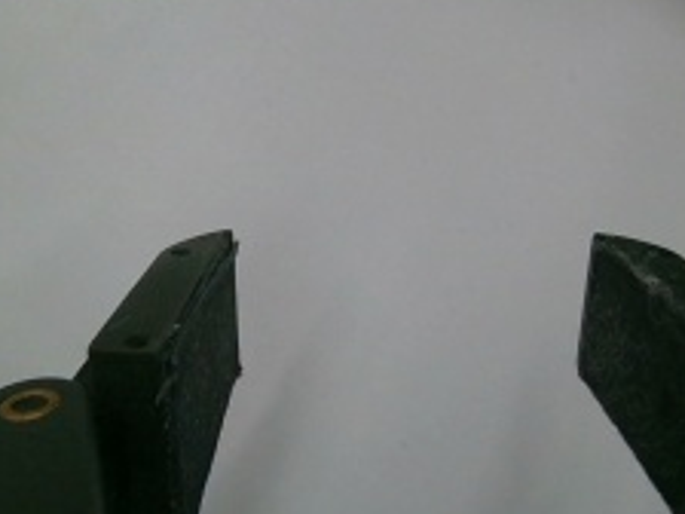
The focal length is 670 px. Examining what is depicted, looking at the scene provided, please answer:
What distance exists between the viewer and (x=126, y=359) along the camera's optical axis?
71 millimetres

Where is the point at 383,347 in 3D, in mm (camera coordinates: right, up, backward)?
(11, -24, -178)

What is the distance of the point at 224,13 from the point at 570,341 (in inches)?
5.88

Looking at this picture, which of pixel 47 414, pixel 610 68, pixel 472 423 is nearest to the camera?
pixel 47 414

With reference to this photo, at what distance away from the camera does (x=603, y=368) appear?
100 mm

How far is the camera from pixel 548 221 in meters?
0.21

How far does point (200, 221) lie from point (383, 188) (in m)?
0.06

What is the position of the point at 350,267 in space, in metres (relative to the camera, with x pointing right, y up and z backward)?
(0.002, -0.003, -0.186)

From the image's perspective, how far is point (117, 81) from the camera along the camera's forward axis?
196 millimetres

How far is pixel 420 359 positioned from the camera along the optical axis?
7.01 inches

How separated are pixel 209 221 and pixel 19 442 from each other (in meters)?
0.12

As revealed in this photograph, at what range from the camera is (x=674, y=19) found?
27.0 centimetres

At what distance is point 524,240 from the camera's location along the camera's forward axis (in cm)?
20.5

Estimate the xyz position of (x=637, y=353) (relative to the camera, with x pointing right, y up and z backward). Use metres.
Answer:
(0.041, -0.013, -0.091)

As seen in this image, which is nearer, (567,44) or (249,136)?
(249,136)

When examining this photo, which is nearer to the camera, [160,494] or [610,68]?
[160,494]

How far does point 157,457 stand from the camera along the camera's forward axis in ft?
0.24

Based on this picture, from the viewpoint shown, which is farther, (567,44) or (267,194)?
(567,44)

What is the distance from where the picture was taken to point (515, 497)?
16.8 centimetres

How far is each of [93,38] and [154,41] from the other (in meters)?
0.02

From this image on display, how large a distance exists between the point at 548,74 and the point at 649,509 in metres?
0.15

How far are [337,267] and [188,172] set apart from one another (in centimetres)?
5.0

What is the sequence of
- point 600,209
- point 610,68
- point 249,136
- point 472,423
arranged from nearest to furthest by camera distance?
point 472,423 → point 249,136 → point 600,209 → point 610,68
